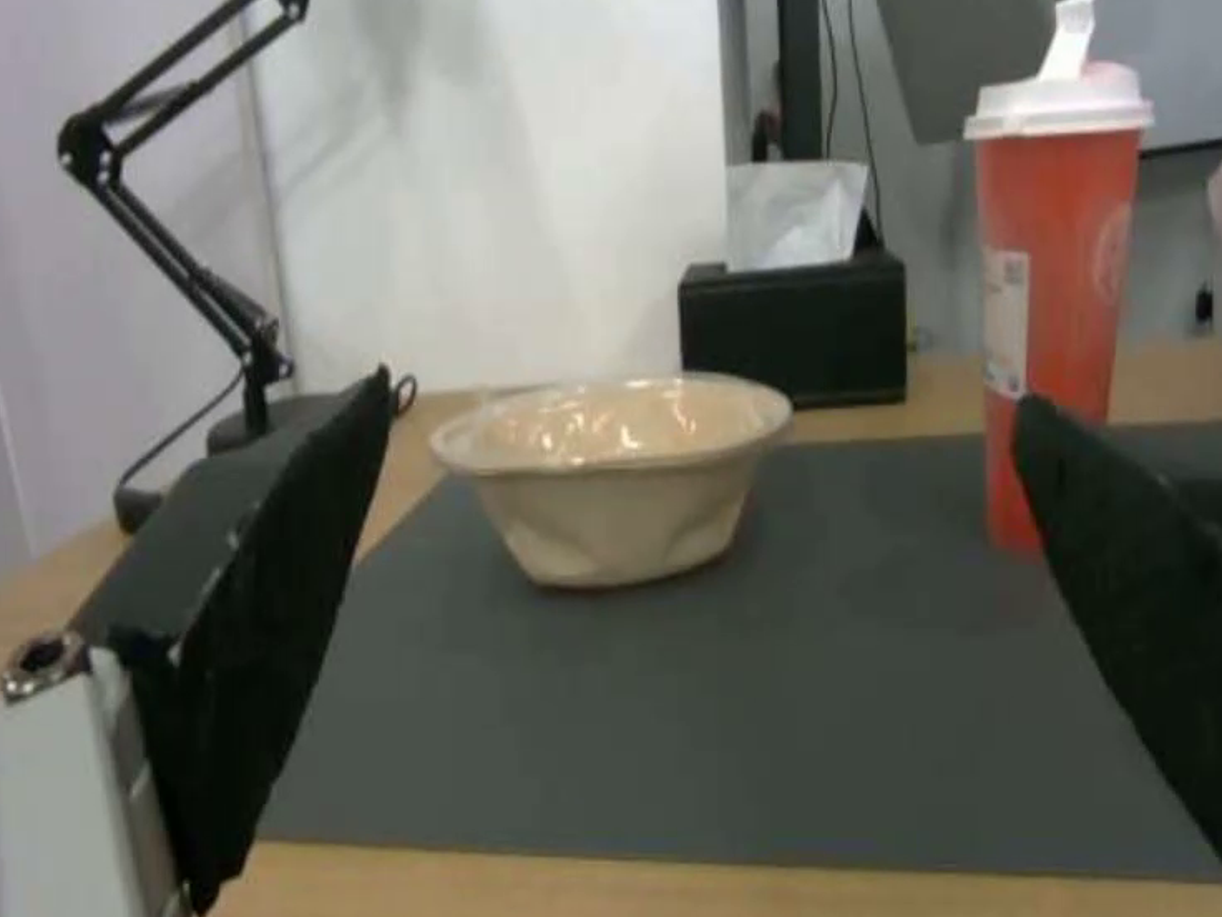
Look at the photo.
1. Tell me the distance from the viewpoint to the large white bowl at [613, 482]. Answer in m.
Looks like 0.422 metres.
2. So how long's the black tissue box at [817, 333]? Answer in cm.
About 19.9 centimetres.
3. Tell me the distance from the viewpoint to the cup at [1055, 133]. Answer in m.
Somewhere near 0.381 metres.
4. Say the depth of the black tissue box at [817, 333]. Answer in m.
It's roughly 0.711 metres from the lens.
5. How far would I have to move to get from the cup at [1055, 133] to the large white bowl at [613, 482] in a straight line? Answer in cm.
Roughly 25.1 centimetres in a straight line.
